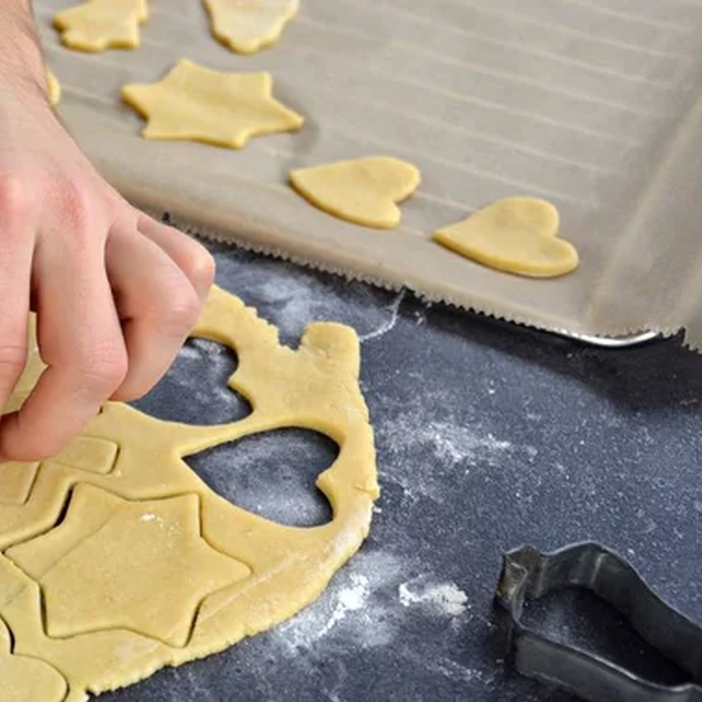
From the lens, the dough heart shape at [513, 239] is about 32 in away.
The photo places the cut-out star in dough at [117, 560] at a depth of 26 in.
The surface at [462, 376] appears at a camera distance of 29 in.
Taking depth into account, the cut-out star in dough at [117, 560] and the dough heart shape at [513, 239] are 9 in apart.
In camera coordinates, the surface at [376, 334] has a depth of 30 in.
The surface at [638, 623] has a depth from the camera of 26 in.
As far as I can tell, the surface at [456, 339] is 30 in from the camera.
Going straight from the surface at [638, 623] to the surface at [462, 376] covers 5 in.
